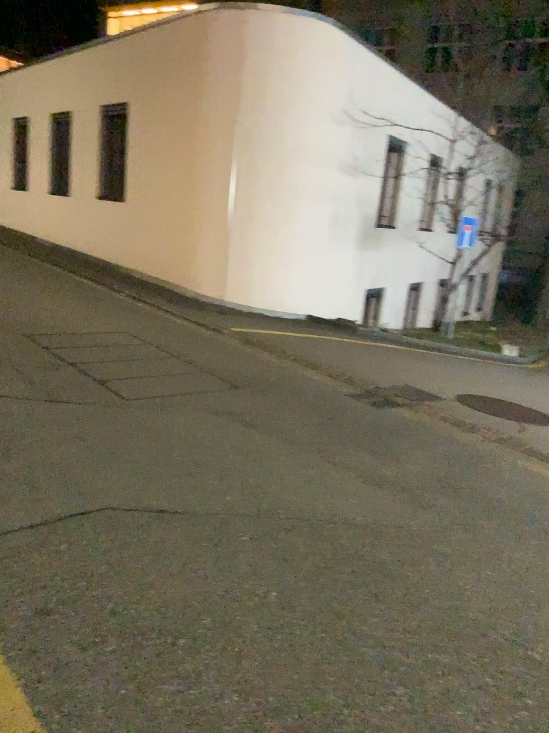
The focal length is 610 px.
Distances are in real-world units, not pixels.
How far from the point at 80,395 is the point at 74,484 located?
1501mm

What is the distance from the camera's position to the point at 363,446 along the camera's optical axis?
15.1 feet

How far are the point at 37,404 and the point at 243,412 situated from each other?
5.14ft

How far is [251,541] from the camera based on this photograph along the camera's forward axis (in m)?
3.06

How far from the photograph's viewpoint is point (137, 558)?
277 centimetres

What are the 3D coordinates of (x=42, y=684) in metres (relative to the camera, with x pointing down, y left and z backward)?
(1.08, 0.76, -2.01)

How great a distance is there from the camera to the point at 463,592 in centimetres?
288

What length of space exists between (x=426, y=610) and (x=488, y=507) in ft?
4.43

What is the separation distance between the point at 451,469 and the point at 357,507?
43.3 inches

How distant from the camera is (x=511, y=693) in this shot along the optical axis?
2281 millimetres

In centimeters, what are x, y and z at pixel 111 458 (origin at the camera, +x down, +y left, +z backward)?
(62, 100, -376)

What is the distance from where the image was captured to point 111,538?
289 cm

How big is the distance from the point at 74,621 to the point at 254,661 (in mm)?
702

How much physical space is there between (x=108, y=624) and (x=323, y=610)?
2.92ft

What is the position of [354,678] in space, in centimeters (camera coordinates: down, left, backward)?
(117, -30, -223)

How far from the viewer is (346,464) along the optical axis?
4215mm

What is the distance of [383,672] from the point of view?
2.28m

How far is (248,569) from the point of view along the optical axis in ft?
9.22
